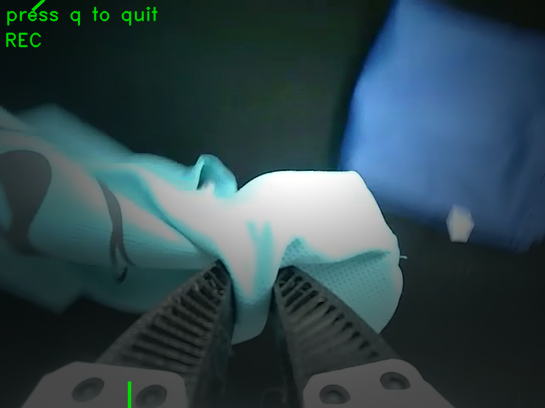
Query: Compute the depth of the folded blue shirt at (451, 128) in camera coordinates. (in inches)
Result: 12.7
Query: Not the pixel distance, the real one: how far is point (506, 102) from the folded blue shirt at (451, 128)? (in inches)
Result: 2.2
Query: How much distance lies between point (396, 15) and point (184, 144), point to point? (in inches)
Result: 8.4
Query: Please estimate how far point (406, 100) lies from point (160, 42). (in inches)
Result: 8.5
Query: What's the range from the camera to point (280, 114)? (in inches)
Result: 13.0
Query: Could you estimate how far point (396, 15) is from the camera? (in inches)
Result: 13.1
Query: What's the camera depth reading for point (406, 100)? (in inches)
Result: 12.7
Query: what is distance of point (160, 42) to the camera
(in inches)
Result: 13.0
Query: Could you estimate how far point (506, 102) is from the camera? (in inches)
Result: 13.1
